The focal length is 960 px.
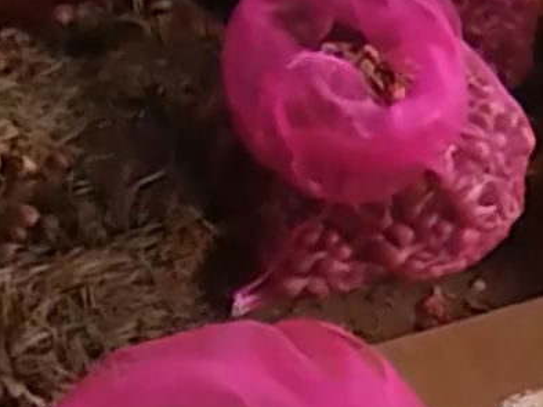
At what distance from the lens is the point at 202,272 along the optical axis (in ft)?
3.987

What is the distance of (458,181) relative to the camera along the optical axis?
108.2 cm

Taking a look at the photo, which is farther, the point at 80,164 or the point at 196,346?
the point at 80,164

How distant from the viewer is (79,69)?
1.375 m

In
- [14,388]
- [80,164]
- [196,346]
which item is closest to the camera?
[196,346]

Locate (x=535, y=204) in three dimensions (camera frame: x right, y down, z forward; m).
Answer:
(0.347, 0.002, 1.237)

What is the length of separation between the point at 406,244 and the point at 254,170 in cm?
25.4

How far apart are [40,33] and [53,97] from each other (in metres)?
0.225

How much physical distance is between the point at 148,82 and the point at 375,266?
40.3 cm

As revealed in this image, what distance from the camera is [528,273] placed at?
1171 mm

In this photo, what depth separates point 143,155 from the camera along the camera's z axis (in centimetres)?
129.4

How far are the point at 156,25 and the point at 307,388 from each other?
0.818 meters

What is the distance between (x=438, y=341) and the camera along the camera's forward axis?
3.683ft

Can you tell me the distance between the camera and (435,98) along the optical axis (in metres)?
1.035

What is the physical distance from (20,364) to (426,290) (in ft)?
1.568

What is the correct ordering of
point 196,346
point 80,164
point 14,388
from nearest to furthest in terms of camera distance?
point 196,346
point 14,388
point 80,164

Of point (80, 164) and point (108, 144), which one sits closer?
point (80, 164)

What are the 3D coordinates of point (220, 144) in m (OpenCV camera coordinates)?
(-0.067, -0.079, 1.282)

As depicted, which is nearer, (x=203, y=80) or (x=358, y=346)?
(x=358, y=346)

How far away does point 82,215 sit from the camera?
1147 millimetres

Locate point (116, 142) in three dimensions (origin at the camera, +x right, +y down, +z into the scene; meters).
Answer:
(-0.205, -0.082, 1.300)

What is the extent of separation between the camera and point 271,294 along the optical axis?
1166 millimetres

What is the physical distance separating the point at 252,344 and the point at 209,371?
0.126ft
